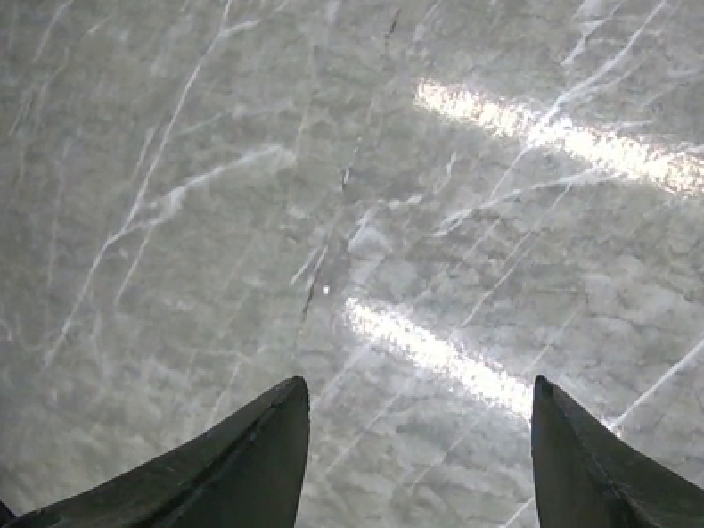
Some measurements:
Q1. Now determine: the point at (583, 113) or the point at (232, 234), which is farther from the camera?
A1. the point at (232, 234)

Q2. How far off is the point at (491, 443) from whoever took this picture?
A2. 0.293 meters

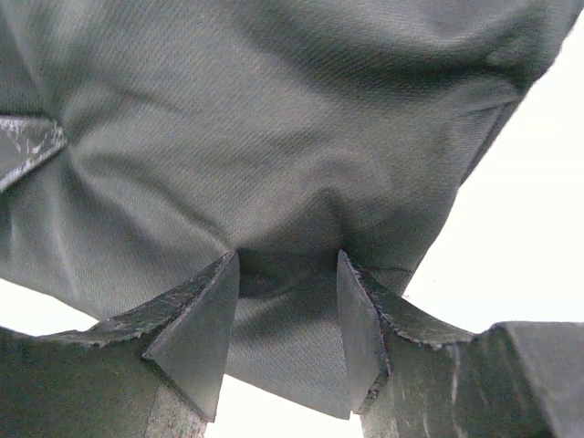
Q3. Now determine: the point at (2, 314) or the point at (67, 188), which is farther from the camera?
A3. the point at (2, 314)

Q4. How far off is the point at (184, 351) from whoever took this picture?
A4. 0.082 meters

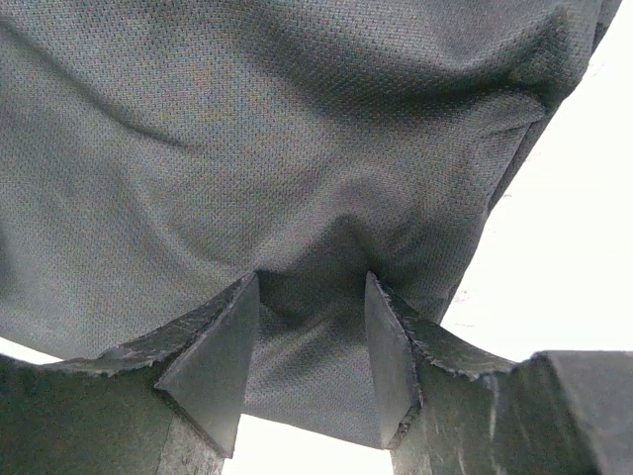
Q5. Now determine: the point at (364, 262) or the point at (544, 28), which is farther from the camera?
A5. the point at (364, 262)

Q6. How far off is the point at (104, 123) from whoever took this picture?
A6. 0.136 meters

